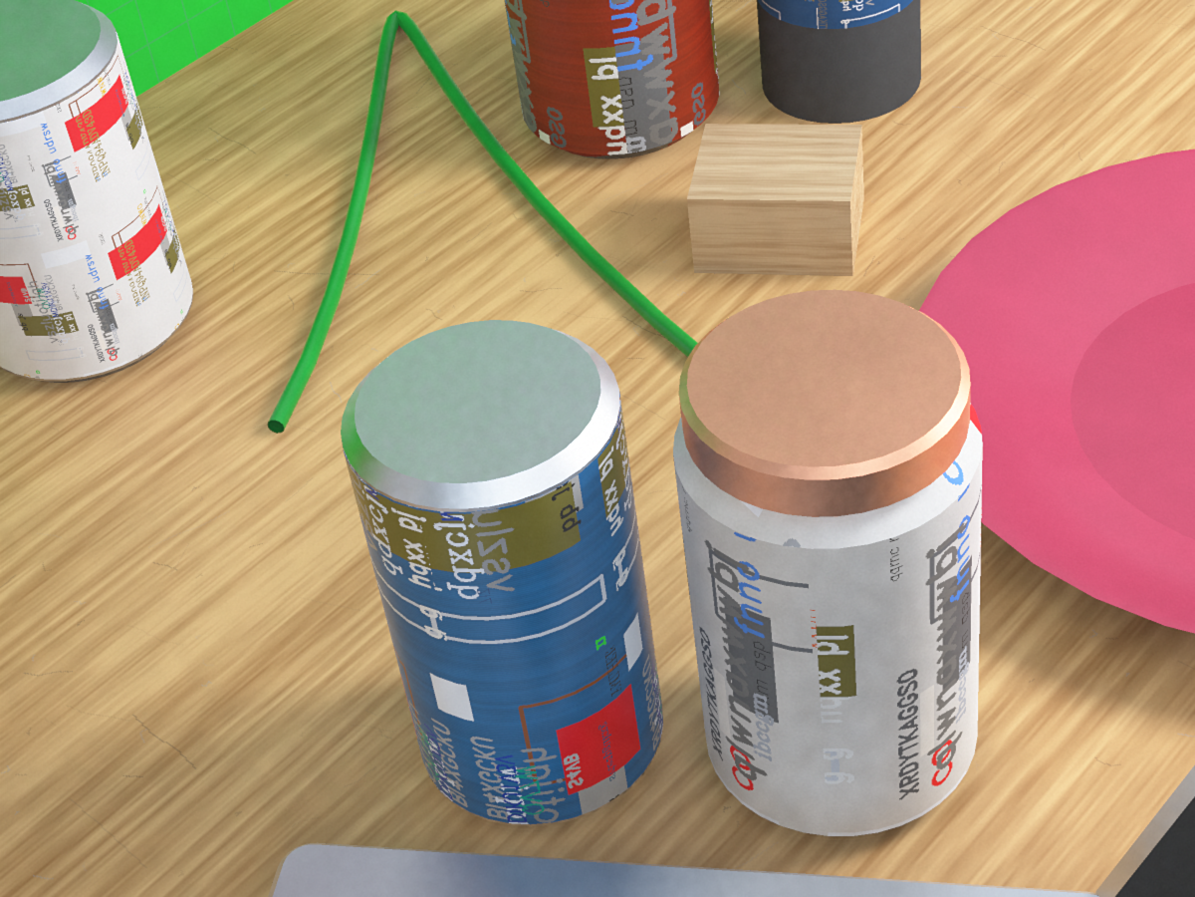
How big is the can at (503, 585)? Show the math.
Physical size ≈ 13.3 cm
Opposite edges: (468, 322), (536, 826)
Size in the image = √((536 - 468)² + (826 - 322)²) = 509 px
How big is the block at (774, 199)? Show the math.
Physical size ≈ 5.9 cm
Opposite edges: (687, 198), (862, 200)
Size in the image = √((862 - 687)² + (200 - 198)²) = 175 px
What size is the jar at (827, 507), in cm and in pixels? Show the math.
Physical size ≈ 13.8 cm
Opposite edges: (827, 290), (827, 835)
Size in the image = 835 - 290 = 545 px
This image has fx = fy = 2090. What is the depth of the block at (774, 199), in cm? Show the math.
Distance from the camera = focal length · physical size / size in the image = 2090 · 5.9 / 175 = 70.5 cm
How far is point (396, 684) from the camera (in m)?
0.589
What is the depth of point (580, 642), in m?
0.503
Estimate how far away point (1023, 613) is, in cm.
58.3
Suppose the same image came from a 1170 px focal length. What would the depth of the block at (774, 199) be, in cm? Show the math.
Distance from the camera = focal length · physical size / size in the image = 1170 · 5.9 / 175 = 39.4 cm
